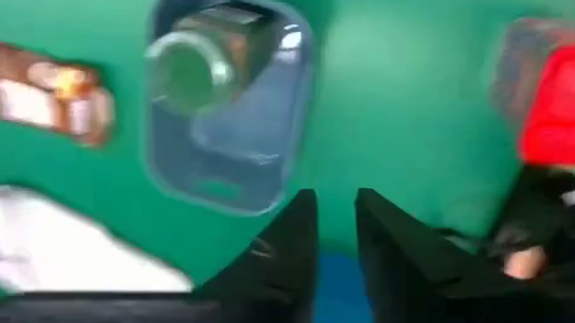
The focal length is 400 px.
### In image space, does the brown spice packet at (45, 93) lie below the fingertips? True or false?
False

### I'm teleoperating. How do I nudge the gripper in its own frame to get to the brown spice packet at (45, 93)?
Left by 23.7 centimetres, down by 2.6 centimetres, forward by 24.0 centimetres

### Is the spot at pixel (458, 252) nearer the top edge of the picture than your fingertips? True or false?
False

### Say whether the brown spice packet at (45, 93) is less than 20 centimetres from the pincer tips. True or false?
False

